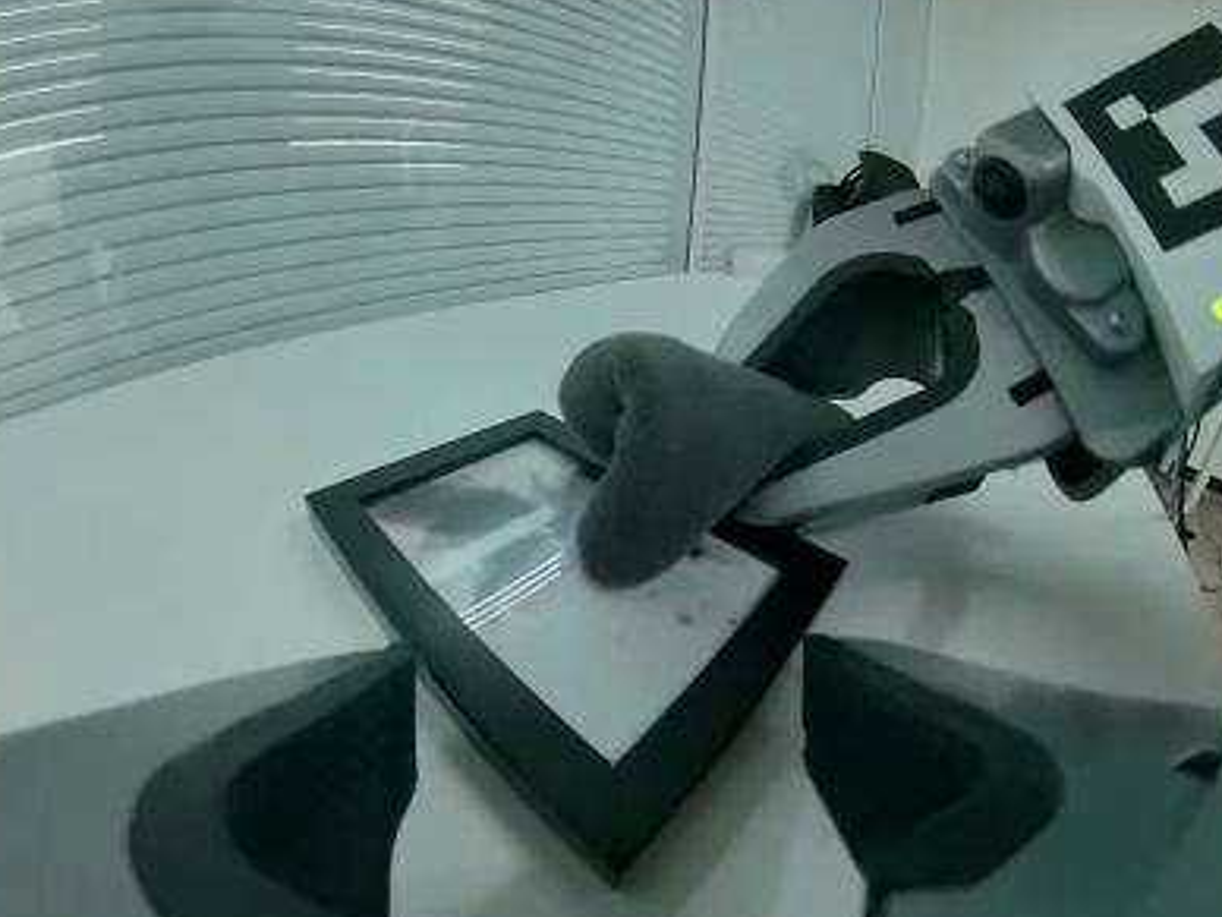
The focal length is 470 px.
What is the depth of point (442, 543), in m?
0.148
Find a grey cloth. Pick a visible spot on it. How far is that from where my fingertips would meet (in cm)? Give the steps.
Where the fingertips would meet: pixel (635, 627), depth ≈ 11.0 cm
Grey cloth: pixel (685, 430), depth ≈ 11.8 cm
Forward = object depth - fingertip depth = 11.8 - 11.0 = 0.8 cm
Right of the fingertips ≈ 1.2 cm
Down from the fingertips ≈ -4.8 cm
Distance = √(forward² + right² + down²) = √(0.8² + 1.2² + (-4.8)²) = 5.0 cm
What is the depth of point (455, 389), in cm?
29.4
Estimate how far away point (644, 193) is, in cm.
66.8
